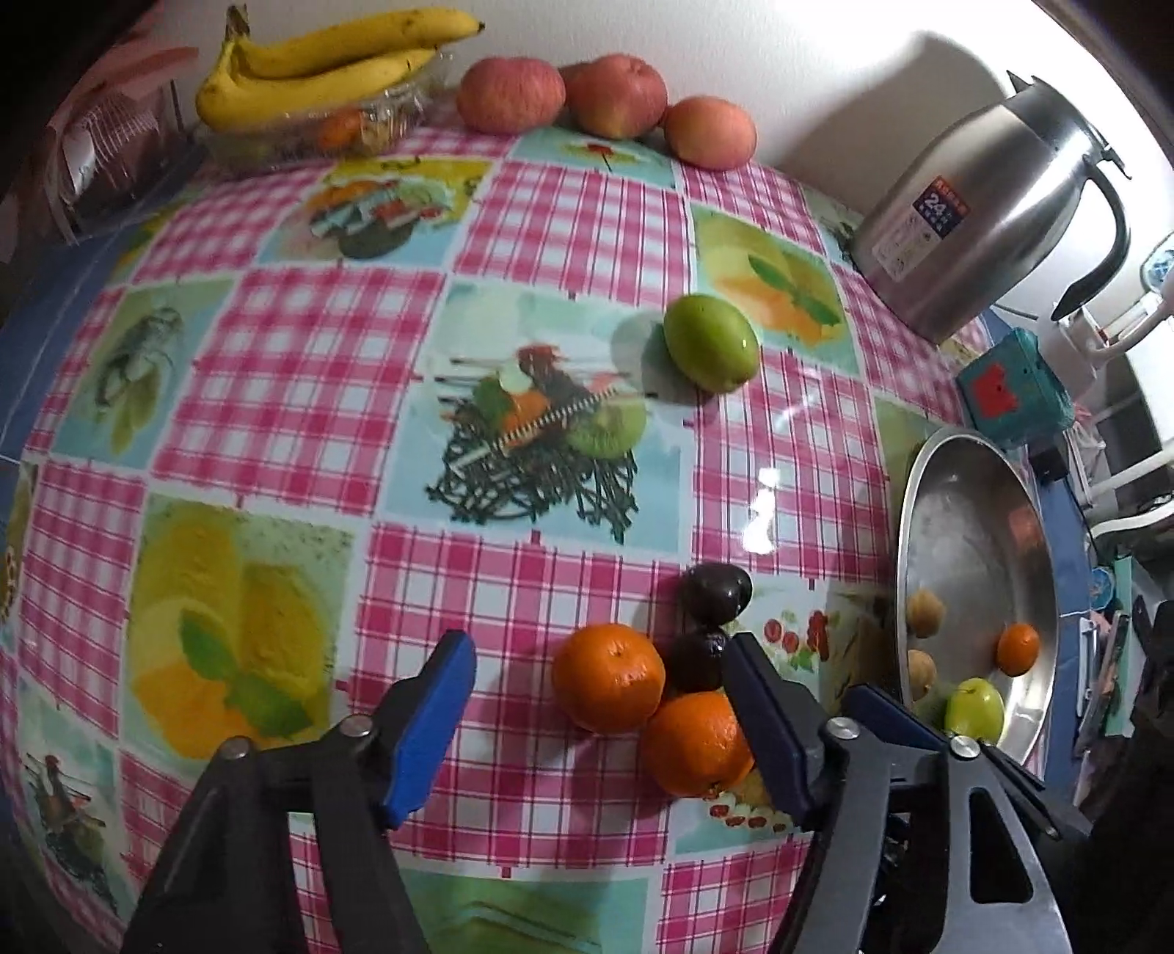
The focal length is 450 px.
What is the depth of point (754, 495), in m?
0.19
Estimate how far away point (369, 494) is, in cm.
15.5
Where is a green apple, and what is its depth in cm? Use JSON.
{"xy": [711, 339], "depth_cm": 17.2}
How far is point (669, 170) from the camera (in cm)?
25.8
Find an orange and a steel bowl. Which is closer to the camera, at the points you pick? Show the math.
Orange: at (609, 671), depth ≈ 12.9 cm
Steel bowl: at (972, 541), depth ≈ 22.7 cm
Depths: 12.9 < 22.7
Closer to the camera: orange
